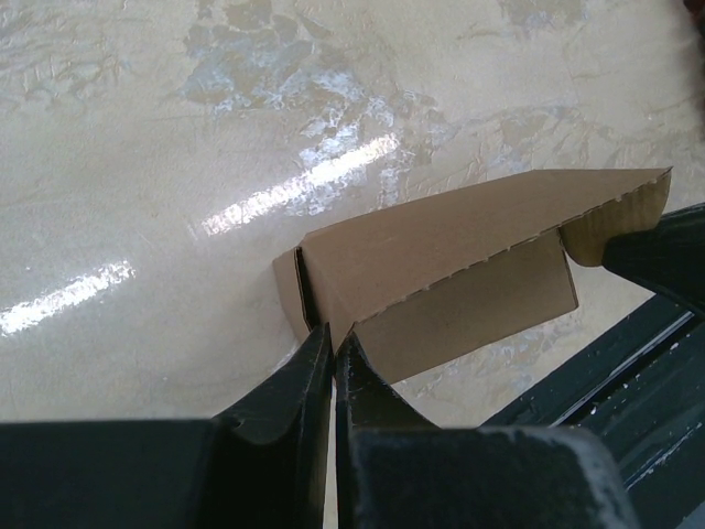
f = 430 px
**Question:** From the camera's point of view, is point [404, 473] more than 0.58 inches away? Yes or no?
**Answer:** Yes

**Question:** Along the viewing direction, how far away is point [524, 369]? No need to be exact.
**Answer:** About 30 centimetres

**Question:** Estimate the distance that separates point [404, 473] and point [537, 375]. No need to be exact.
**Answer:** About 30 centimetres

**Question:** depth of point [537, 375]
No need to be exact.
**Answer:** About 30 centimetres

